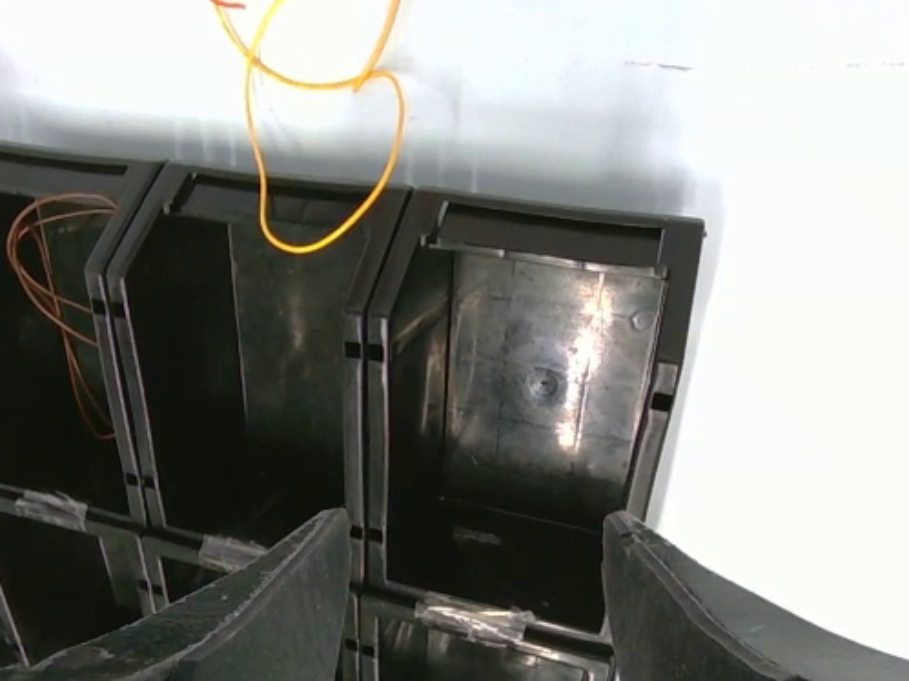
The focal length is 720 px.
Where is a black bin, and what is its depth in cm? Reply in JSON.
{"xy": [28, 430], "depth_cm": 41.5}
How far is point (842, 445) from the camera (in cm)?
32.9
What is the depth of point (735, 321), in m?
0.318
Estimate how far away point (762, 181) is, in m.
0.291
